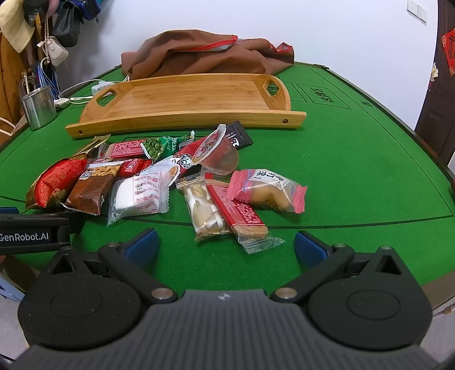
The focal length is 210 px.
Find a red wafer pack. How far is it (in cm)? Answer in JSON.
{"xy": [252, 231], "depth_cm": 14.8}
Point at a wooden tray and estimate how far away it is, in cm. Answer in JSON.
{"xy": [201, 100], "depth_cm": 36.0}
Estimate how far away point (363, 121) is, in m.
0.35
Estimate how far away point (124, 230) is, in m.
0.16
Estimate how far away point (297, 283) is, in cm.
6.2
